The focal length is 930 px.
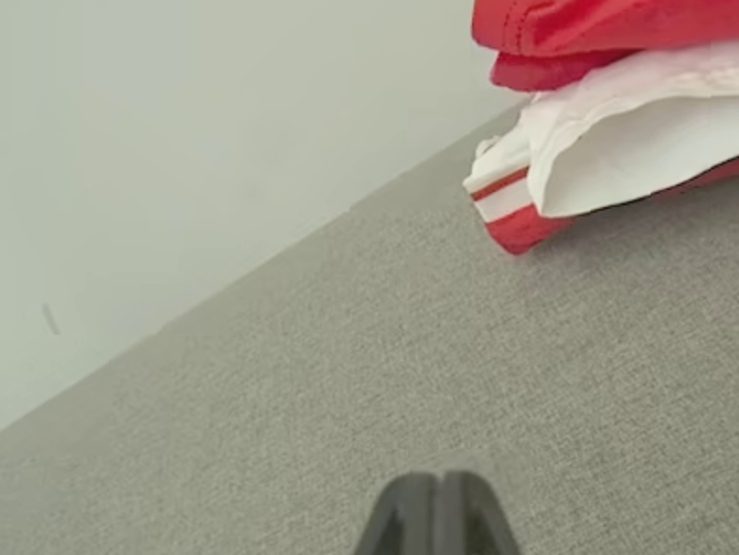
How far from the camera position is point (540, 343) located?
0.977ft

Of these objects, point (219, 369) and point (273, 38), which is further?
point (273, 38)

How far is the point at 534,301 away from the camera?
31.9 centimetres

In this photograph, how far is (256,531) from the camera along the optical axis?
1.003 ft

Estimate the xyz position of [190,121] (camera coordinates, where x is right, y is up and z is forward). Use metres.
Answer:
(-0.115, 0.099, 0.657)

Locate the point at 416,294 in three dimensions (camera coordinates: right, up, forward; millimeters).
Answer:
(19, -7, 380)

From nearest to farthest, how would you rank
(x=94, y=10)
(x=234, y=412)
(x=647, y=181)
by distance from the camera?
(x=647, y=181), (x=234, y=412), (x=94, y=10)

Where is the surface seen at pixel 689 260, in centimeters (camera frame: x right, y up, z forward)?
(10.0, 0.6, 28.7)

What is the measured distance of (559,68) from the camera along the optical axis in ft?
1.03

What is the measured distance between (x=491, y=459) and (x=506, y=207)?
99 millimetres

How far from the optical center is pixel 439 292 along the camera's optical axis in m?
0.37

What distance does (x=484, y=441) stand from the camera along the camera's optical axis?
10.78 inches

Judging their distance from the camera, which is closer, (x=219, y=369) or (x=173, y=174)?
(x=219, y=369)

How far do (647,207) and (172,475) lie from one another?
0.694ft

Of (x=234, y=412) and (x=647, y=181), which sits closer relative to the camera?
(x=647, y=181)

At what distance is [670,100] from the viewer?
27.4 cm

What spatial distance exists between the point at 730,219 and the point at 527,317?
0.236 ft

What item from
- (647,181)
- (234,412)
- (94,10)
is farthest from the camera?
(94,10)

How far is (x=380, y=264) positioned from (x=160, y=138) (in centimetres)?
27.7

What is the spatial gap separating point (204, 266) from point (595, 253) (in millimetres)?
412

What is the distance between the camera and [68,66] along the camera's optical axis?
0.64 metres

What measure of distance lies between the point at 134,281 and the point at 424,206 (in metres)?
0.29

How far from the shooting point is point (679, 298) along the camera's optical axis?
275 millimetres
